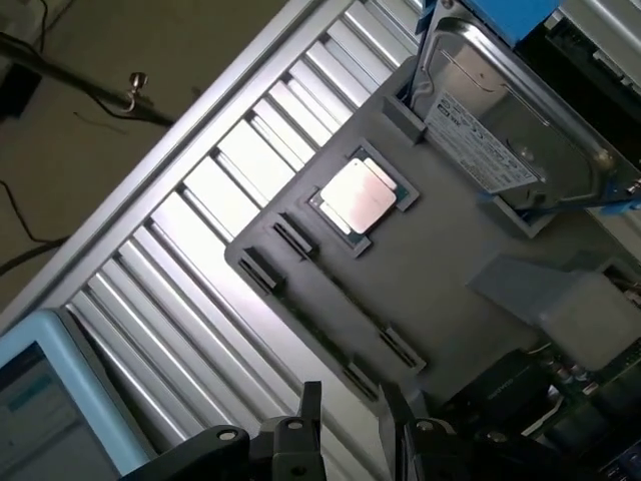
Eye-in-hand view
The hard drive at (501, 131) to point (231, 416), how far?
281 mm
Let me know the depth of point (500, 104).
152 mm
Kindly provide the distance between the blue-rimmed screen at (40, 402) and the gray holder at (451, 272).
330 mm
What's the z-distance of the blue-rimmed screen at (40, 402) from the camera?
306 mm
